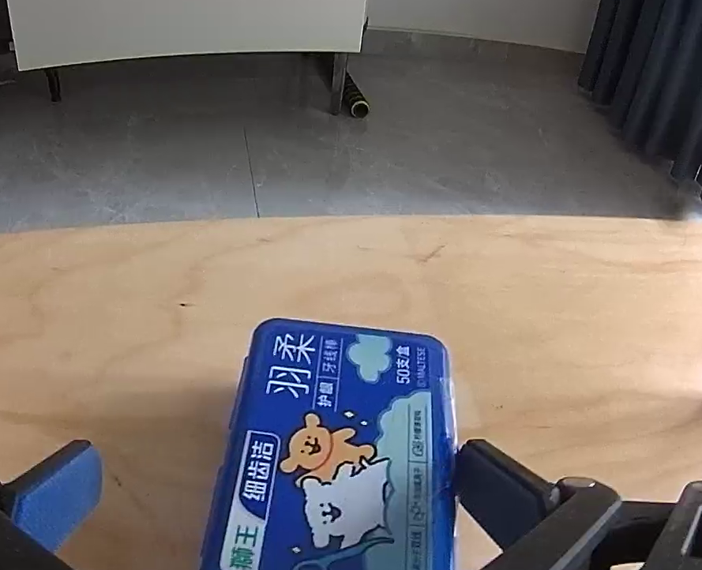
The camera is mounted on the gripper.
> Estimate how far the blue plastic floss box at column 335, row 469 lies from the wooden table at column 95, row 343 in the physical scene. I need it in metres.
approximately 0.107 m
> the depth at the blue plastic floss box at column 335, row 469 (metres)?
approximately 0.138 m
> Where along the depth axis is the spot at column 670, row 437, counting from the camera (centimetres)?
approximately 19.3 cm
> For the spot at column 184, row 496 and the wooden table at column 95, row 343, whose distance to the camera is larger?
the wooden table at column 95, row 343
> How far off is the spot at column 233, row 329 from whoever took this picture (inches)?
approximately 8.2 in
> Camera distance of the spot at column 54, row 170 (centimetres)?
approximately 93.3 cm
